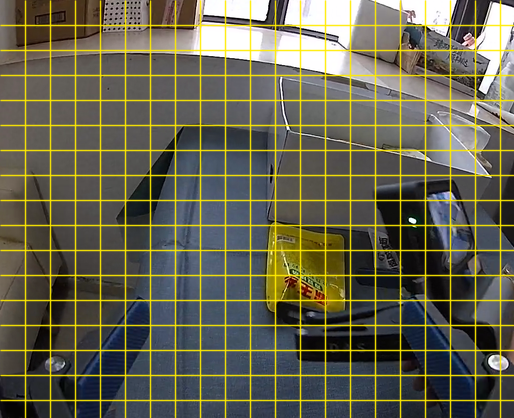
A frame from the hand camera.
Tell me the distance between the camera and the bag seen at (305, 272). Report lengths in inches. 11.3 inches.
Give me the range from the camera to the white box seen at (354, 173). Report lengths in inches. 12.6 inches.
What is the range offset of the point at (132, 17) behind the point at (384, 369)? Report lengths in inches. 14.7 inches.
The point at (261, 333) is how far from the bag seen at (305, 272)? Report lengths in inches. 2.8 inches.
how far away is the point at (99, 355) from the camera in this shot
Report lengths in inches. 2.9 inches.
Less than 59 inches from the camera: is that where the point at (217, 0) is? Yes.
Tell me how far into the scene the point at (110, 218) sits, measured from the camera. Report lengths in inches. 26.9 inches.
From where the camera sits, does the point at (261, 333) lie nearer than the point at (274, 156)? Yes.
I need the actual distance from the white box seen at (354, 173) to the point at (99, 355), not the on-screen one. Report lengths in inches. 11.9 inches.
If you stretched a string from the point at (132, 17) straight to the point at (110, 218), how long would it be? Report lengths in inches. 19.9 inches.
